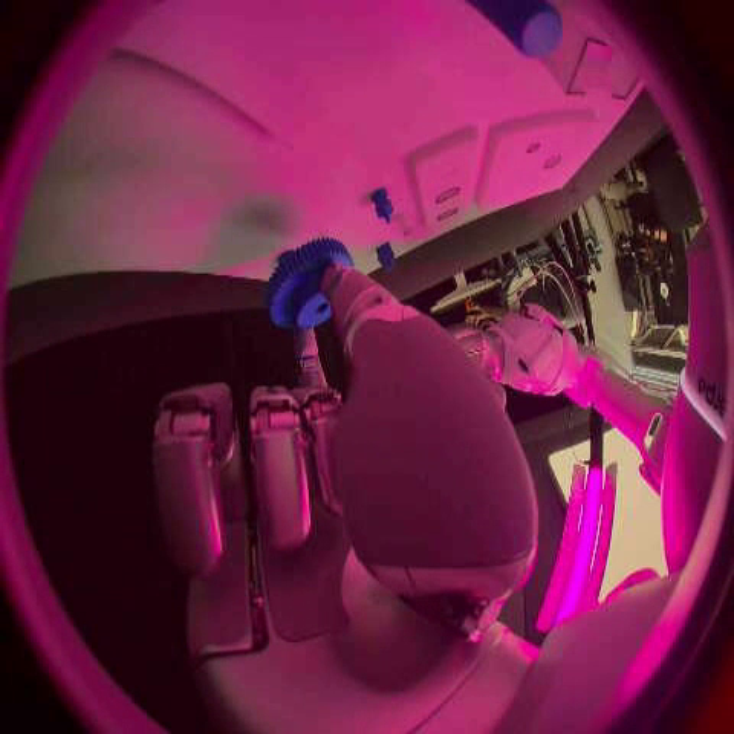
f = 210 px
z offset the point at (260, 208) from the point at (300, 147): 27mm
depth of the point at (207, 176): 67mm
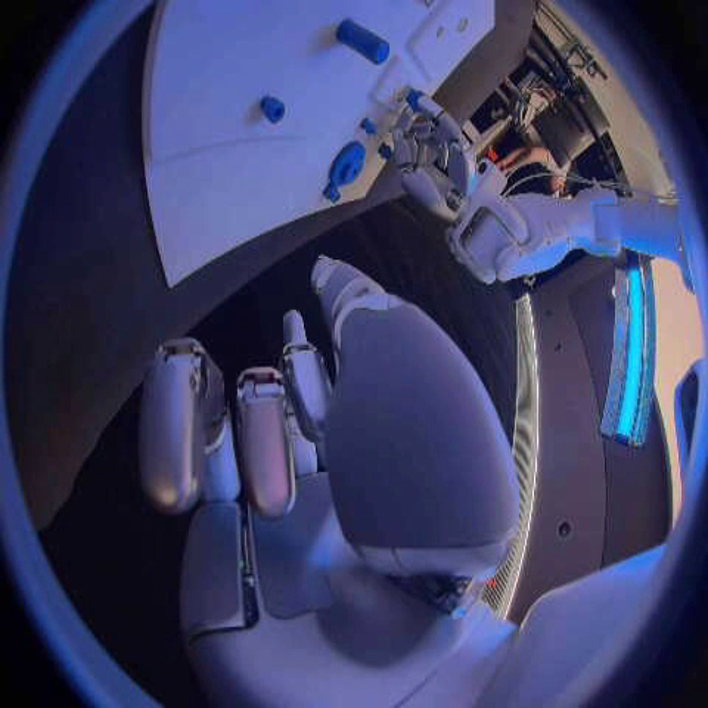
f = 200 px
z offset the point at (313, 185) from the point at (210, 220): 89mm
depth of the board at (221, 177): 118mm
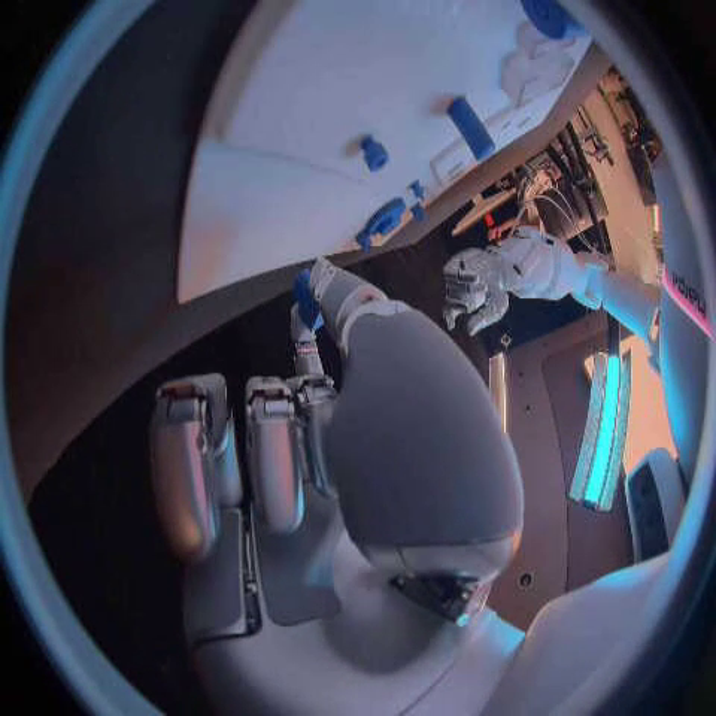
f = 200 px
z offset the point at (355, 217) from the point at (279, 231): 67mm
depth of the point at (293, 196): 115mm
